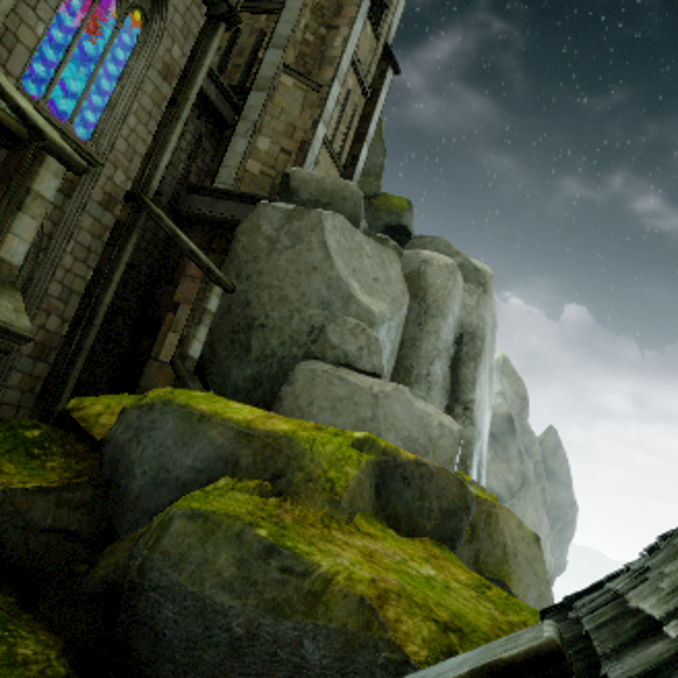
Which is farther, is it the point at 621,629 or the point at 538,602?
the point at 538,602

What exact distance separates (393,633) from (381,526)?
364 cm

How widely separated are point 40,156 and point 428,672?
920 cm

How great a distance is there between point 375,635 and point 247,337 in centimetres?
1147

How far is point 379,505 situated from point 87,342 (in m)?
9.42

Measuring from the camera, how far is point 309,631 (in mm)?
6385

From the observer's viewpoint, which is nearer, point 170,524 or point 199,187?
point 170,524

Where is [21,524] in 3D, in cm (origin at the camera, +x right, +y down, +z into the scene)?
(-442, 248, 962)

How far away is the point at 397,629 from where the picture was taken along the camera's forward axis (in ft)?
19.9

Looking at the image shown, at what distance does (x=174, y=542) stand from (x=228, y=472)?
1616 millimetres

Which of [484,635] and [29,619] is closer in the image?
[484,635]

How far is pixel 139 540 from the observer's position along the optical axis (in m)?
8.09

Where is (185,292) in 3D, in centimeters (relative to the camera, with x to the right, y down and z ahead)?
(-363, -117, 1540)

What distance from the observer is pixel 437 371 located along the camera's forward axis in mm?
21549

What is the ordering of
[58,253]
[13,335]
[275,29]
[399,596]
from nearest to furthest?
[399,596] → [13,335] → [58,253] → [275,29]

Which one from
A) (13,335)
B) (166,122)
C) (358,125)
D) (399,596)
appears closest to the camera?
(399,596)

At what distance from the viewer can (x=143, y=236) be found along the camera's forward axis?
1825cm

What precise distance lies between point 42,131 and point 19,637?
6.74 meters

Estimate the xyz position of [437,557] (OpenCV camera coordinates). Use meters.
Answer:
(1.27, 2.76, 9.27)

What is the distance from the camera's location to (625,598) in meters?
5.86

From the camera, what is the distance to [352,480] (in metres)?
8.97

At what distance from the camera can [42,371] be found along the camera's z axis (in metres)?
15.8

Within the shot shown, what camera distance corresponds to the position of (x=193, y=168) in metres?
19.7
